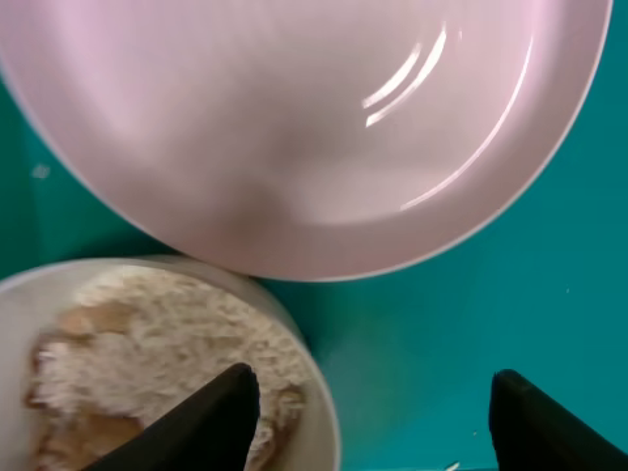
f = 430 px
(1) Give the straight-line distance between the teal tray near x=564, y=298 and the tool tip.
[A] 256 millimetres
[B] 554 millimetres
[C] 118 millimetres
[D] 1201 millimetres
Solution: C
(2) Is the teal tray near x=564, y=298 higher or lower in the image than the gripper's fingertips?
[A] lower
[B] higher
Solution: B
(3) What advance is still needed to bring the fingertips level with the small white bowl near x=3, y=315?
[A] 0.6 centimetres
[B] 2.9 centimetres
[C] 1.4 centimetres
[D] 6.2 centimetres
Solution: B
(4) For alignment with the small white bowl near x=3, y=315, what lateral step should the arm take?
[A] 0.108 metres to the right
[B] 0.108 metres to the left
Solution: B
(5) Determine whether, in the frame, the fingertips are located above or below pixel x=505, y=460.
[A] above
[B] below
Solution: A
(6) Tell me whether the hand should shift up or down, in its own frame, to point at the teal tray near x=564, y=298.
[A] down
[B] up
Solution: A
